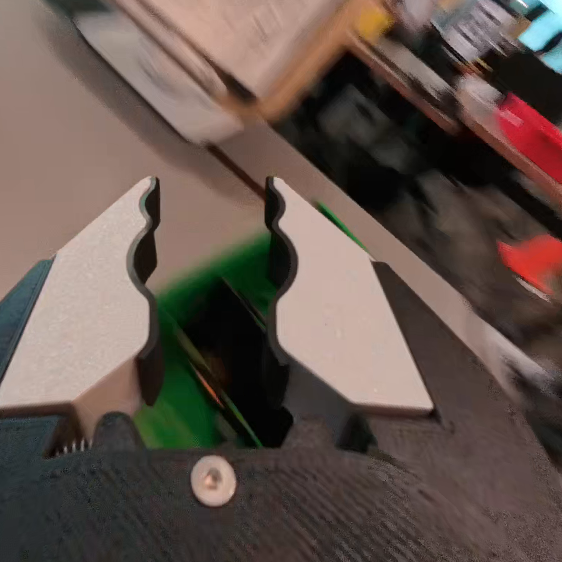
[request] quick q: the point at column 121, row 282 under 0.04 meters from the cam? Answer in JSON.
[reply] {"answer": false}
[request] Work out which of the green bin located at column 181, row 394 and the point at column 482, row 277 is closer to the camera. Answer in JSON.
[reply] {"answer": "green bin located at column 181, row 394"}
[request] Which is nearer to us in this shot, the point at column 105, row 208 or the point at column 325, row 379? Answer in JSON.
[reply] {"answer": "point at column 325, row 379"}
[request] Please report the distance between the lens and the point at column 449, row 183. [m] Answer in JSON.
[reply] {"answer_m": 3.603}
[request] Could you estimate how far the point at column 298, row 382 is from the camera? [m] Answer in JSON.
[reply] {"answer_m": 0.075}
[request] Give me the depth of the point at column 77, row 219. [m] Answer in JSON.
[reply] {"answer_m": 0.304}
